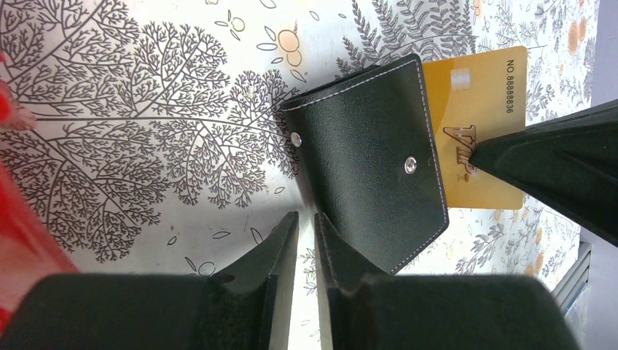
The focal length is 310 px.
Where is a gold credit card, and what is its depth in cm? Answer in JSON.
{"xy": [481, 124], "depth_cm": 15.9}
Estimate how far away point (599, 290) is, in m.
0.580
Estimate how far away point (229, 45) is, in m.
0.124
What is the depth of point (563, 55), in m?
0.373
